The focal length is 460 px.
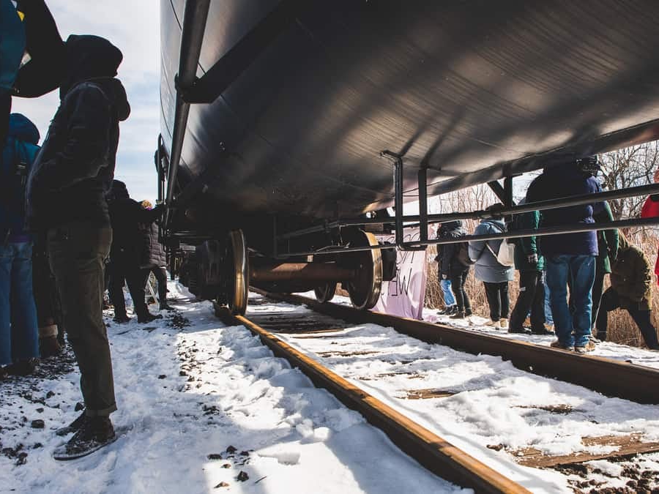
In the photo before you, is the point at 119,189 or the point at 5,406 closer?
the point at 5,406

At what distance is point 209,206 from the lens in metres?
5.03

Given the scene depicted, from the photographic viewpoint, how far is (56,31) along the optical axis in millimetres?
1784

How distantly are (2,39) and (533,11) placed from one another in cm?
140

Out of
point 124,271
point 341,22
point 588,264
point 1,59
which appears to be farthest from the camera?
point 124,271

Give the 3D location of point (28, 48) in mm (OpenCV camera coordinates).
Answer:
(-1056, -699, 1728)

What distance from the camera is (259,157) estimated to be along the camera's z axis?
10.2 ft

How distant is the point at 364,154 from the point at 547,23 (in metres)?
1.40

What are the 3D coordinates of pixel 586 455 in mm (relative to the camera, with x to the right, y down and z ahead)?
(887, 722, 1541)

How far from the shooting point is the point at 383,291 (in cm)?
688

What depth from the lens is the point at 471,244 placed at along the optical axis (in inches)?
222

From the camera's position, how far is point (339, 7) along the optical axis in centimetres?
156

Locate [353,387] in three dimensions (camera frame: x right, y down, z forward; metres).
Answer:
(0.11, 0.66, 2.17)

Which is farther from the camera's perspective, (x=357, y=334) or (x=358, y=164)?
(x=357, y=334)

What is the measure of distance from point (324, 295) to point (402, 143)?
411 centimetres

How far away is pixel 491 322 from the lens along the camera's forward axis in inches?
225

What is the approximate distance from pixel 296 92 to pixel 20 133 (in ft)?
6.24

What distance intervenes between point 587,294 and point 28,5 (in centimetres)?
363

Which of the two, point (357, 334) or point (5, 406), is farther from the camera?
point (357, 334)

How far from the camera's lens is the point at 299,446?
5.51ft

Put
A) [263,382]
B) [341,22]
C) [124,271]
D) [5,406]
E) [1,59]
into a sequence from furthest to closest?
1. [124,271]
2. [263,382]
3. [5,406]
4. [341,22]
5. [1,59]

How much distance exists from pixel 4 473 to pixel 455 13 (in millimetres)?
2006

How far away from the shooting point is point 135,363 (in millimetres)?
3201
